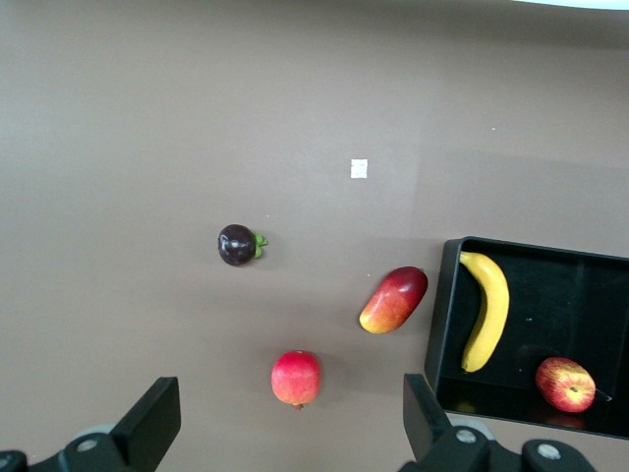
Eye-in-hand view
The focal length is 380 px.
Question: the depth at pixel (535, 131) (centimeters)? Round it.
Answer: Around 58 cm.

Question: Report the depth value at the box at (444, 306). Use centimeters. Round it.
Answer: Around 54 cm.

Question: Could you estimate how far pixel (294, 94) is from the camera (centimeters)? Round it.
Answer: Around 59 cm.

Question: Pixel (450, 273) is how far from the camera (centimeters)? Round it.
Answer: Around 53 cm.

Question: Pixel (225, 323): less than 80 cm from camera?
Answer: Yes.

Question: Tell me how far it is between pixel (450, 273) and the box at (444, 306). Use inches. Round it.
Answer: Around 2 in.

